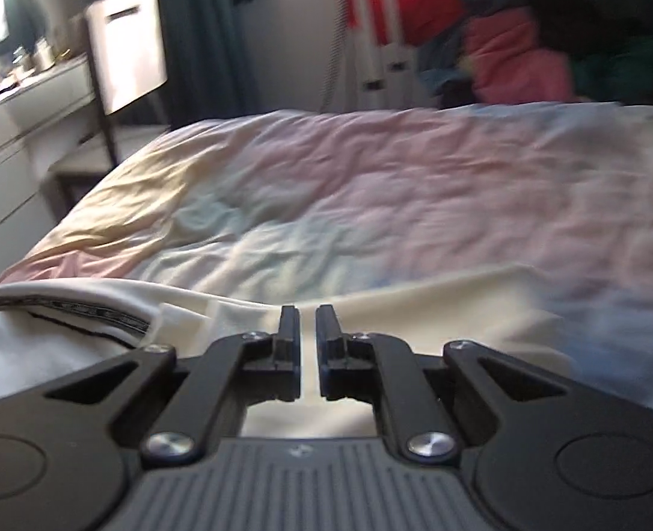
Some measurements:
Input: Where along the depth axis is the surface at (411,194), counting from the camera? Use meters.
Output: 0.520 m
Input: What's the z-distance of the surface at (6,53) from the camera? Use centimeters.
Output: 132.0 cm
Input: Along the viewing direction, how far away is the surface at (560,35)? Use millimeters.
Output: 1132 mm
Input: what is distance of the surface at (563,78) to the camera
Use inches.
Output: 42.4 in
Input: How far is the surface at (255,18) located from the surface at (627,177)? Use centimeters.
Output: 167.6 cm
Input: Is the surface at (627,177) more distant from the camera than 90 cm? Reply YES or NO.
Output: NO
